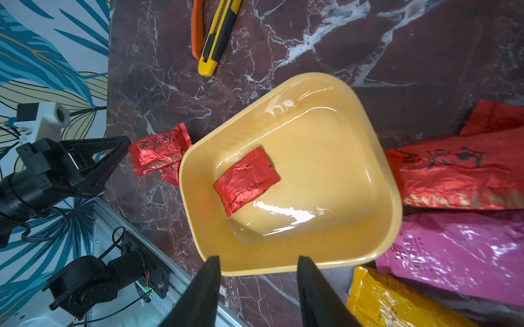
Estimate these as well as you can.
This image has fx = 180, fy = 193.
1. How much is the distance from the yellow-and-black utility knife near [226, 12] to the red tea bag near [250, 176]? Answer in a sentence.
The vector from the yellow-and-black utility knife near [226, 12] to the red tea bag near [250, 176] has a length of 22.3 centimeters.
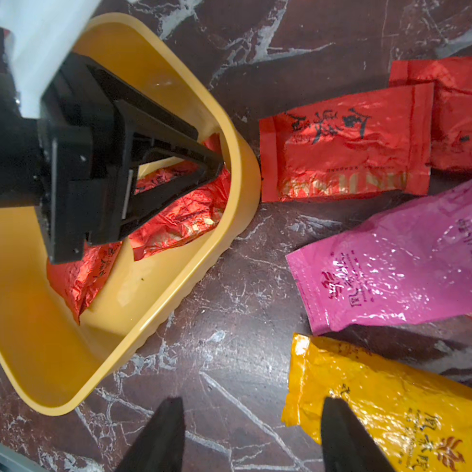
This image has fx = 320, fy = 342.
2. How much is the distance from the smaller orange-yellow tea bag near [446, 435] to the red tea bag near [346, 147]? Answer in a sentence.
The vector from the smaller orange-yellow tea bag near [446, 435] to the red tea bag near [346, 147] has a length of 14.8 centimeters.
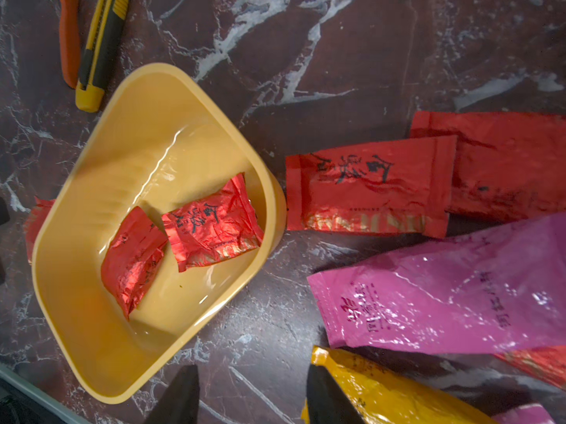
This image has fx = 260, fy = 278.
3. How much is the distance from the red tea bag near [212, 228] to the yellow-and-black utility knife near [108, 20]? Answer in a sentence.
The vector from the red tea bag near [212, 228] to the yellow-and-black utility knife near [108, 20] has a length of 23.3 centimeters.
